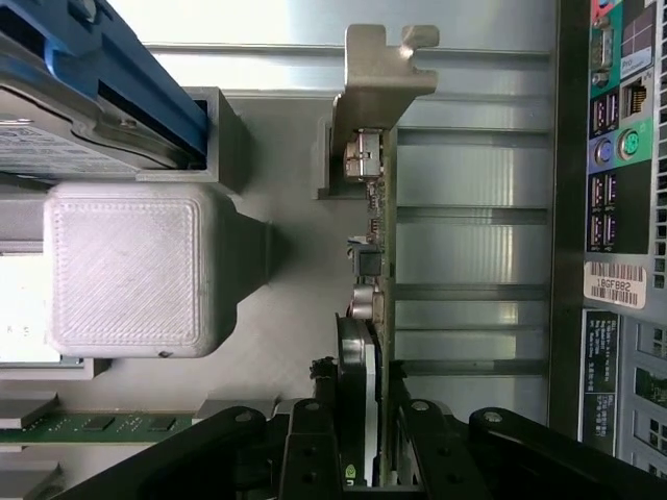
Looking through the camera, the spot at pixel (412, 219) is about 0.209 m away.
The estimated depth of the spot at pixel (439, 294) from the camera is 0.210 m.
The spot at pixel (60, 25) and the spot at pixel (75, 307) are 0.049 m apart.
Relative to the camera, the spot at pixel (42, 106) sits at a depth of 0.089 m.
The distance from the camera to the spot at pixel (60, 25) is 0.070 m.
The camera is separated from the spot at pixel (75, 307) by 0.062 m.
